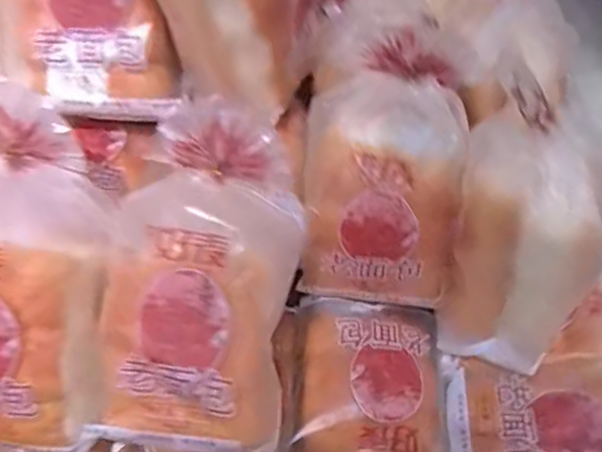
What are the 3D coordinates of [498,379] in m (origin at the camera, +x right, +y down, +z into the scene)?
(0.183, 0.142, 0.526)

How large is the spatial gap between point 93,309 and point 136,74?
217 millimetres

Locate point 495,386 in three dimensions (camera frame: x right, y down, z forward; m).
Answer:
(0.179, 0.148, 0.522)

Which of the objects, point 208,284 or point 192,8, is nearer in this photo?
point 208,284

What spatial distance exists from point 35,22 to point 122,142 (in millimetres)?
122

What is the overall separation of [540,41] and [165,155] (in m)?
0.359

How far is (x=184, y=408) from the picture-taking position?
42.3 centimetres

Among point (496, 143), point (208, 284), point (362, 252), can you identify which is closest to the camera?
point (208, 284)

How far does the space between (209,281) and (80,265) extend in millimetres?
99

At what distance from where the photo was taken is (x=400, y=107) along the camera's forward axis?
0.484m

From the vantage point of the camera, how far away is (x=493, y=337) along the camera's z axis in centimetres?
50.1

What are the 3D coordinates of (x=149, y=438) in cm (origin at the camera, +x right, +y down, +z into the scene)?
(-11.3, 15.9, 42.2)

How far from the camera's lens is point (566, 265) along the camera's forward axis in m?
0.445

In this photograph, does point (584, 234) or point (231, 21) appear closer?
point (584, 234)

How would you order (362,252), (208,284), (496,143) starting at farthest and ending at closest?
(362,252) → (496,143) → (208,284)

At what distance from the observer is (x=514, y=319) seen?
487mm

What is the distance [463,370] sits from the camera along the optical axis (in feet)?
1.764

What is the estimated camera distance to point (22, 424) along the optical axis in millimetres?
418

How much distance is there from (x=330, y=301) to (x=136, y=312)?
22.2 cm

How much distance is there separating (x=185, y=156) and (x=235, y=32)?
11.7 cm

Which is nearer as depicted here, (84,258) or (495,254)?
(84,258)

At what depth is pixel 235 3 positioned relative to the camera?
0.474 m

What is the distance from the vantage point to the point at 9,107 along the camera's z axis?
42.8 cm
